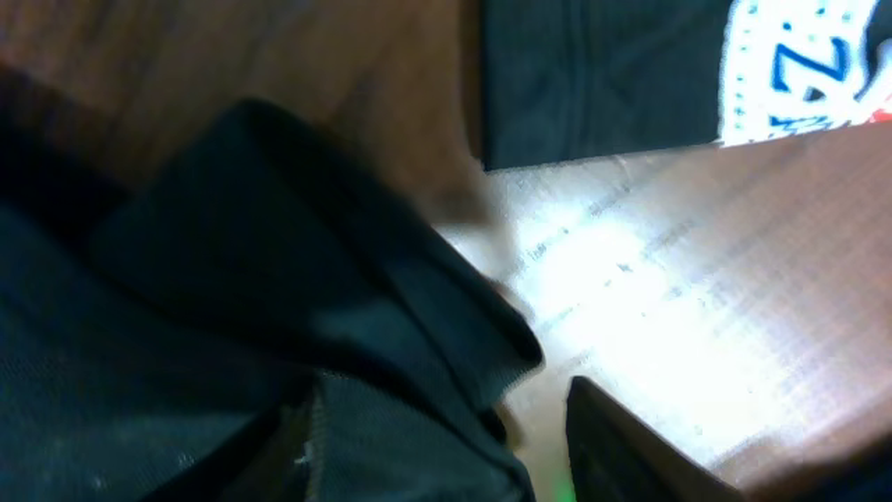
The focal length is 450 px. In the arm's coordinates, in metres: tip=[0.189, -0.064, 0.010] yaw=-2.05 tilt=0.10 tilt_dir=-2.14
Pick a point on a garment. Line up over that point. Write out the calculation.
Garment: pixel (620, 77)
Where the gripper would land: (435, 367)
Error right in the picture ≈ 0.036 m
Error up in the picture ≈ 0.066 m
Picture right, in the arm's axes = (cos(yaw), sin(yaw)) = (cos(-2.05), sin(-2.05)) = (-0.461, -0.887)
Picture up, in the arm's axes = (-sin(yaw), cos(yaw)) = (0.887, -0.461)
Move = error right * picture right + error up * picture up = 0.036 * (-0.461, -0.887) + 0.066 * (0.887, -0.461) = (0.042, -0.062) m
Goal = tip + move = (0.189, -0.064) + (0.042, -0.062) = (0.231, -0.126) m
Length of the move = sqrt(0.042^2 + (-0.062)^2) = 0.075 m
Lined up to begin with (within 0.02 m)? 0.075 >= 0.02, so no
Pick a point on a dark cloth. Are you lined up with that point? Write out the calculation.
Dark cloth: pixel (271, 297)
Where the gripper would land: (435, 367)
Error right in the picture ≈ -0.034 m
Error up in the picture ≈ 0.024 m
Picture right, in the arm's axes = (cos(yaw), sin(yaw)) = (cos(-2.05), sin(-2.05)) = (-0.461, -0.887)
Picture up, in the arm's axes = (-sin(yaw), cos(yaw)) = (0.887, -0.461)
Move = error right * picture right + error up * picture up = -0.034 * (-0.461, -0.887) + 0.024 * (0.887, -0.461) = (0.037, 0.019) m
Goal = tip + move = (0.189, -0.064) + (0.037, 0.019) = (0.226, -0.045) m
Length of the move = sqrt(0.037^2 + 0.019^2) = 0.042 m
Lined up (within 0.02 m)? 0.042 >= 0.02, so no
